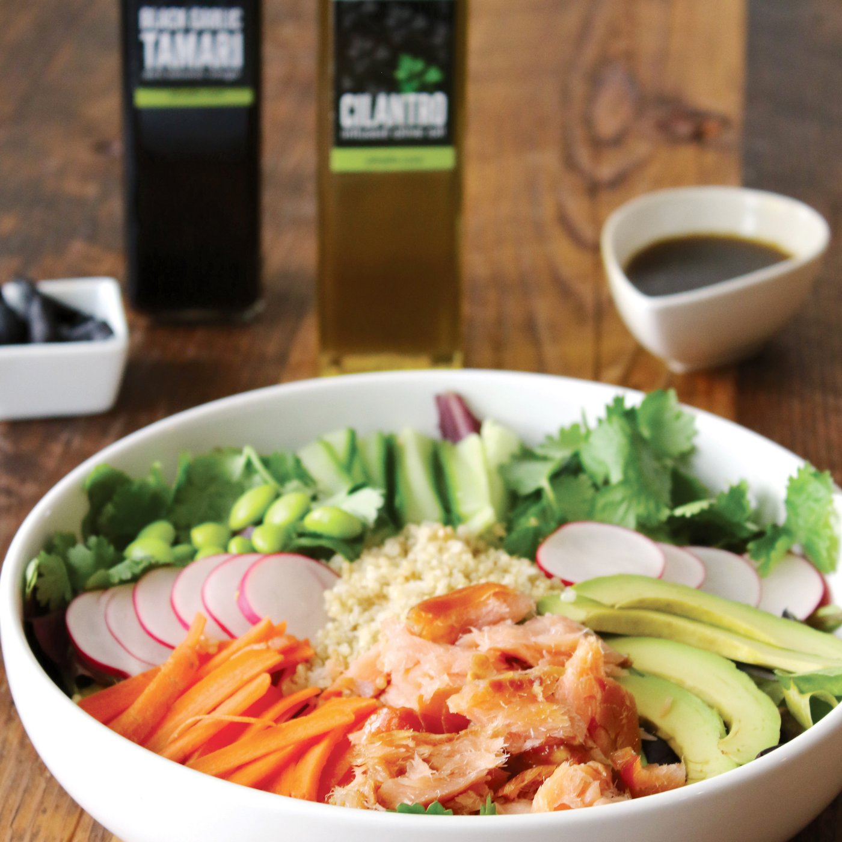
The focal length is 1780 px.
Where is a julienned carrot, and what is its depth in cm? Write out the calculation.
Location: (284, 736)
Opposite edges: (197, 770), (374, 700)
Size in pixels = √((374 − 197)² + (770 − 700)²) = 190 px
Real size ≈ 4.6 cm
Distance from the camera = focal length × real size / size in pixels = 1780 × 4.6 / 190 = 43.1 cm
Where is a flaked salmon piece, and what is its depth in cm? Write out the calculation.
Location: (418, 767)
Opposite edges: (334, 792), (503, 752)
Size in pixels = √((503 − 334)² + (792 − 752)²) = 174 px
Real size ≈ 4.1 cm
Distance from the camera = focal length × real size / size in pixels = 1780 × 4.1 / 174 = 41.9 cm
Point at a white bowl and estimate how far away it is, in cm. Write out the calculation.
Location: (724, 301)
Opposite edges: (614, 296), (829, 241)
Size in pixels = √((829 − 614)² + (296 − 241)²) = 222 px
Real size ≈ 8.0 cm
Distance from the camera = focal length × real size / size in pixels = 1780 × 8.0 / 222 = 64.1 cm
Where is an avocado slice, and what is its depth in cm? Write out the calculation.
Location: (679, 631)
Opposite edges: (540, 599), (836, 664)
Size in pixels = √((836 − 540)² + (664 − 599)²) = 303 px
Real size ≈ 7.9 cm
Distance from the camera = focal length × real size / size in pixels = 1780 × 7.9 / 303 = 46.4 cm
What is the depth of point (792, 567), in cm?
50.5
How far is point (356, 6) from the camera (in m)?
0.577
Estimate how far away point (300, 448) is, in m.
0.567
